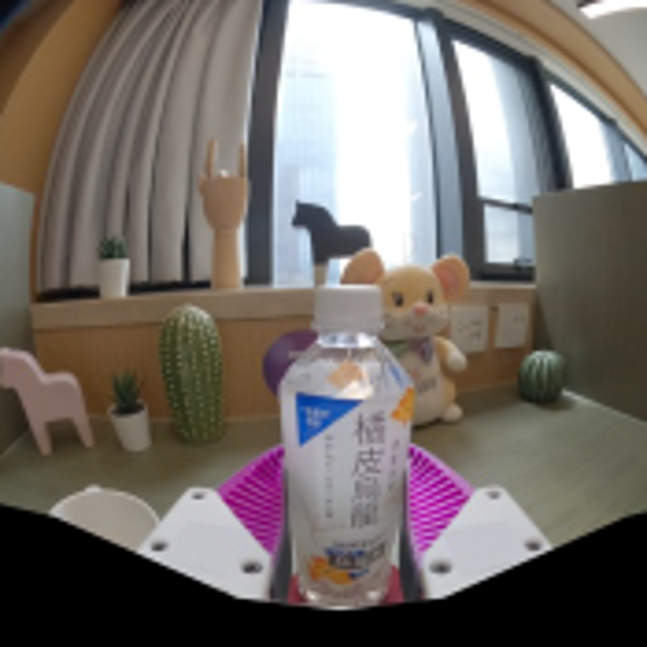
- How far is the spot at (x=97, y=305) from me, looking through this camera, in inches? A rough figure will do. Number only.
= 17
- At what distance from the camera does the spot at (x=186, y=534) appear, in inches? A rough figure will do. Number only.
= 3
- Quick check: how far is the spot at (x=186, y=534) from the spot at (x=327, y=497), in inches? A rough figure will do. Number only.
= 2
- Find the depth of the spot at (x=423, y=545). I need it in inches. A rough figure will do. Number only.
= 3
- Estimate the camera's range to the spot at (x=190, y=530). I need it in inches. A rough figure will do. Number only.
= 3
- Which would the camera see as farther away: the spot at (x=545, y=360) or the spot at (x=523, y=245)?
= spot at (x=523, y=245)
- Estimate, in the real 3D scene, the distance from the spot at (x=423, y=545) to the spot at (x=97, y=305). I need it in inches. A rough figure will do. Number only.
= 21
